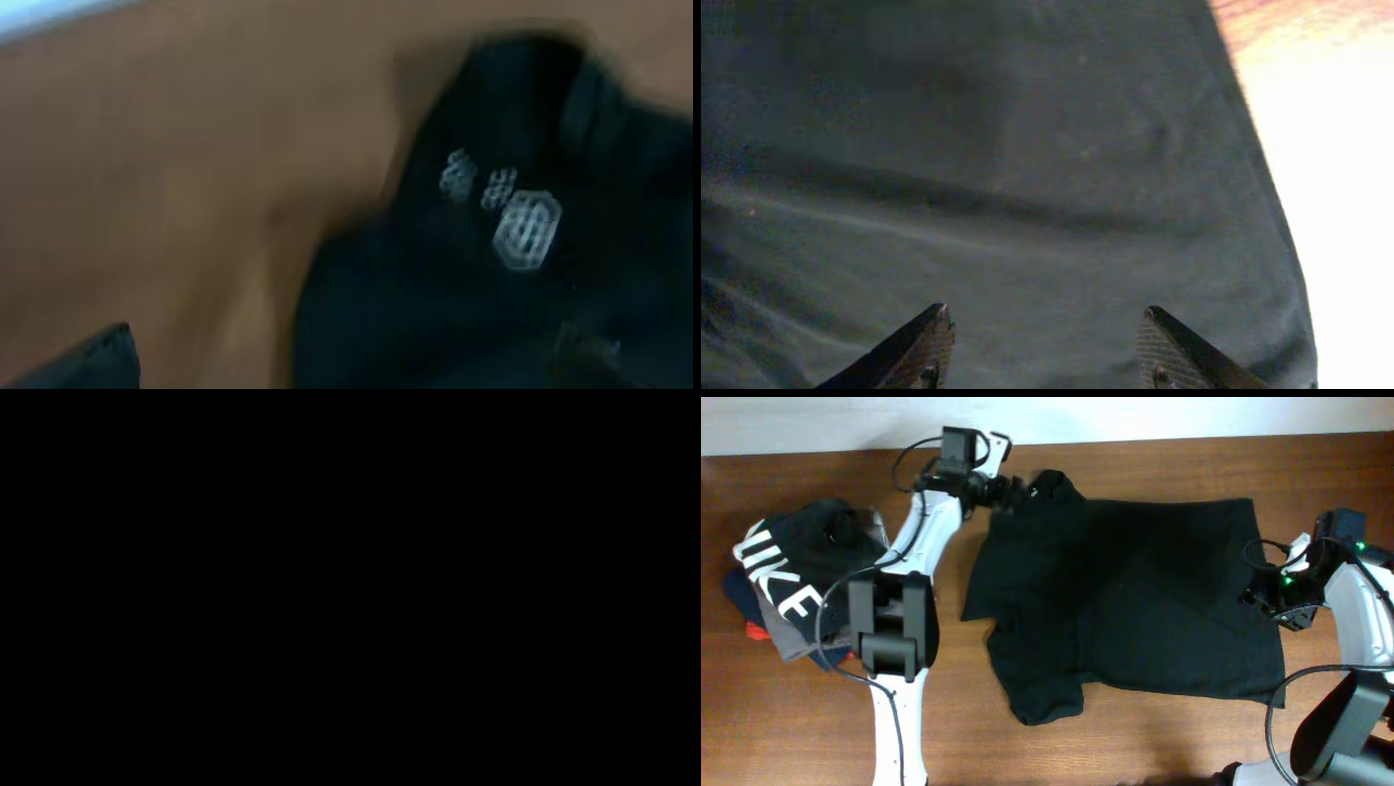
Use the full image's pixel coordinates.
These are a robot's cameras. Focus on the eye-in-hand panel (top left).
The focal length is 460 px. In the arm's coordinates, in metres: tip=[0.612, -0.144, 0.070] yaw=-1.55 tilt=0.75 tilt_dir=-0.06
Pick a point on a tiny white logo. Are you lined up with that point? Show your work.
Tiny white logo: at (527, 228)
Spot straight below the gripper: (331, 334)
Offset right in the picture: about 0.074 m
Offset up in the picture: about 0.039 m
Picture right, in the arm's axes = (cos(yaw), sin(yaw)) = (cos(-1.55), sin(-1.55)) = (0.021, -1.000)
Picture up, in the arm's axes = (-sin(yaw), cos(yaw)) = (1.000, 0.021)
Move = offset right * picture right + offset up * picture up = 0.074 * (0.021, -1.000) + 0.039 * (1.000, 0.021) = (0.041, -0.073) m
Goal = tip + move = (0.612, -0.144) + (0.041, -0.073) = (0.653, -0.217) m
Length of the move = sqrt(0.041^2 + (-0.073)^2) = 0.084 m
Lined up (within 0.02 m)? 0.084 >= 0.02, so no
